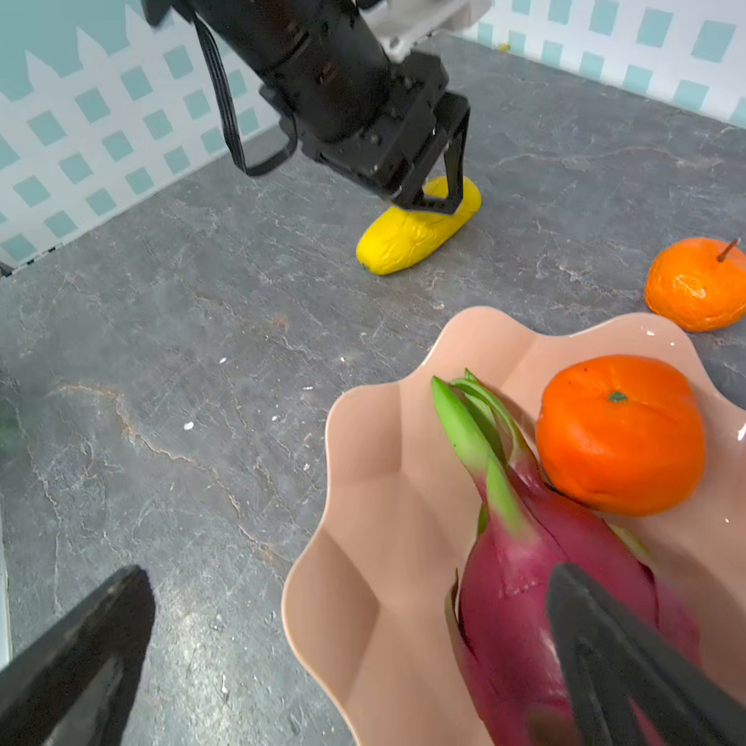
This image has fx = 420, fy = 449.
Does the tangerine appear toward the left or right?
right
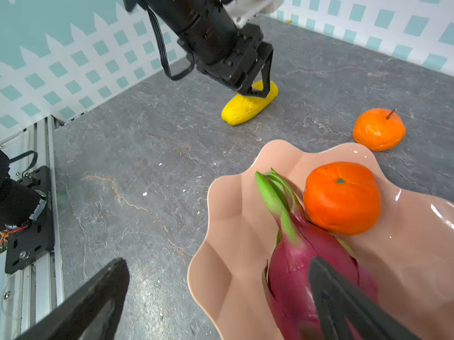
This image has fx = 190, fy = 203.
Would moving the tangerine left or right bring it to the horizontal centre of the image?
left
